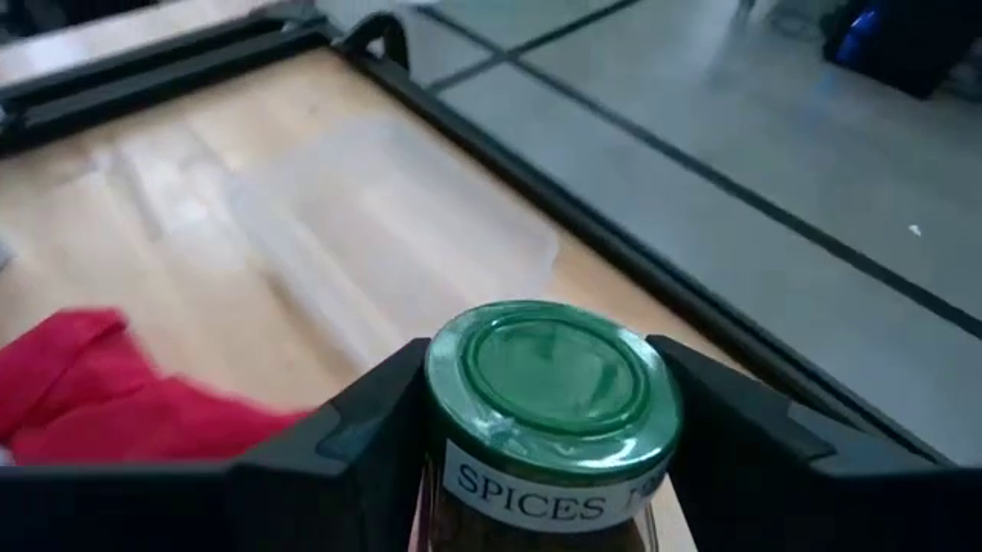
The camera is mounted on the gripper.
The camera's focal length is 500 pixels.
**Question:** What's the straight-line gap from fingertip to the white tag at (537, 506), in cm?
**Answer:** 3.5

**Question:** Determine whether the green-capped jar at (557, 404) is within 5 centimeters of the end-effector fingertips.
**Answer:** Yes.

